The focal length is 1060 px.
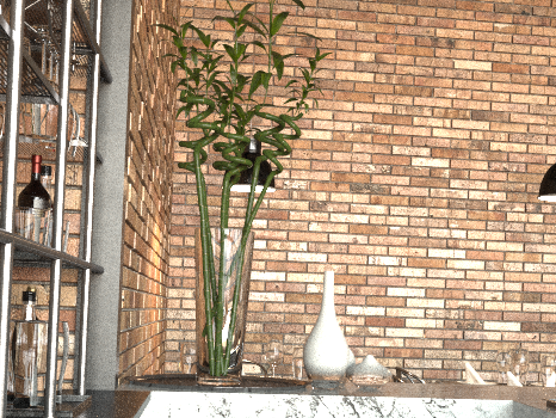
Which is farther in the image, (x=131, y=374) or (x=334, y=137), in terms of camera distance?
(x=334, y=137)

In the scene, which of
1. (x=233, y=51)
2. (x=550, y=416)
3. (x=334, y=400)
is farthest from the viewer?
(x=233, y=51)

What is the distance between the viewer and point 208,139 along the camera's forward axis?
363 cm

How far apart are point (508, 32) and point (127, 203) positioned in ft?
16.0

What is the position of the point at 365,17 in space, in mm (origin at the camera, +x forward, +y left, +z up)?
(7639, -631, 1362)

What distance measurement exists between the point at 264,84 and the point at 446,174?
4189 millimetres

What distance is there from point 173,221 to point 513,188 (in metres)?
2.44

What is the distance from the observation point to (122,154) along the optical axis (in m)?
3.25

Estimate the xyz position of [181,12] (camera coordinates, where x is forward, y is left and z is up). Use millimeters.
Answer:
(7555, 655, 1353)

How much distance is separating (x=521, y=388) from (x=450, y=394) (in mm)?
527

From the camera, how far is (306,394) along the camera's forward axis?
3.23 meters

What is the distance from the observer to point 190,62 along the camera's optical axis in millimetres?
7526

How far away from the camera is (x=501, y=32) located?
25.3 feet

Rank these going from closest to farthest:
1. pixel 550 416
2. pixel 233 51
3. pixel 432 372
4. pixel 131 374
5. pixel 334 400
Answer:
pixel 550 416
pixel 334 400
pixel 233 51
pixel 131 374
pixel 432 372

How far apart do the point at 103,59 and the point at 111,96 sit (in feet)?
0.95

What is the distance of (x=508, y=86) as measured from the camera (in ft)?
25.1

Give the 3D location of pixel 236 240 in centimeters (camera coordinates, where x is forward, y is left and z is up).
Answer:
(352, 13, -11)

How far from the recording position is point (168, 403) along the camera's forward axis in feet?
10.5

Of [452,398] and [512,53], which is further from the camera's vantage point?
[512,53]

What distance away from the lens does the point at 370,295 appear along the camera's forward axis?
294 inches

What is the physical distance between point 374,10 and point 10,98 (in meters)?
6.13

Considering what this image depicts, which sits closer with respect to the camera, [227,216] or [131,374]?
[227,216]

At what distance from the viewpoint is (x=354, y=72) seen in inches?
299
